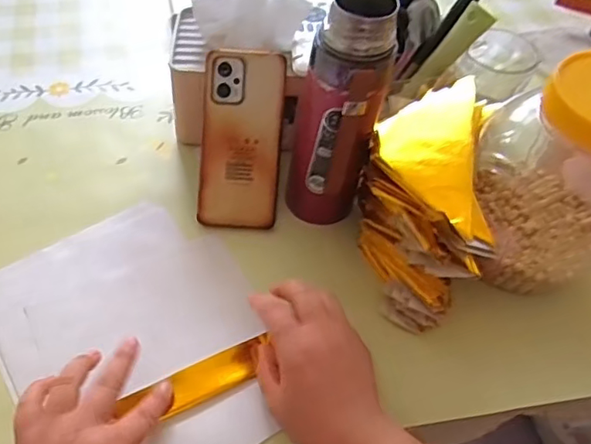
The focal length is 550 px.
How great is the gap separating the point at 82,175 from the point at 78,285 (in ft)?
0.468

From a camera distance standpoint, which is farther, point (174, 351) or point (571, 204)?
point (571, 204)

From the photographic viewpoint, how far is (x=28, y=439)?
346 millimetres

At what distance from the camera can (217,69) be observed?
518mm

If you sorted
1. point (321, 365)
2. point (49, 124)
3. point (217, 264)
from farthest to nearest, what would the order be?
point (49, 124)
point (217, 264)
point (321, 365)

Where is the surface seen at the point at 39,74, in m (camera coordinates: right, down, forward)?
(-0.315, -0.181, 0.651)

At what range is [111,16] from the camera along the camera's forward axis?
73.1cm

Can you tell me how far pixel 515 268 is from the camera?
0.492 metres

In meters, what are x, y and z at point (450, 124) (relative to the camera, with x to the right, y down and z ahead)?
(0.133, -0.085, 0.513)

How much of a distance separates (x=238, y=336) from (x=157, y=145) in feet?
0.819

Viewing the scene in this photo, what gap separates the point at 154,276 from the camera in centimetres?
48.9

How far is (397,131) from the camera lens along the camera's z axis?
52.2cm

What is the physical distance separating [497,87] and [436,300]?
0.865 ft

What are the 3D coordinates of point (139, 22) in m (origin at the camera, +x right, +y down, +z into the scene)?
(-0.208, -0.263, 0.723)

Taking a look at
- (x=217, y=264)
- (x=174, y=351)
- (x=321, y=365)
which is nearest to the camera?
(x=321, y=365)

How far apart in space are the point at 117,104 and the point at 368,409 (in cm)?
44.7

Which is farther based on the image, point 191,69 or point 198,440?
point 191,69

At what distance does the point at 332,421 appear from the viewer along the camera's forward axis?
37.7 centimetres

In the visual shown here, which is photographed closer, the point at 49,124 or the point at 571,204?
the point at 571,204

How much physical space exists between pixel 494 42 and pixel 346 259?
315 mm

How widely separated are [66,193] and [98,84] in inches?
6.84

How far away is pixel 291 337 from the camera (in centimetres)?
40.3

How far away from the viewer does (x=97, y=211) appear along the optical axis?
0.547 metres
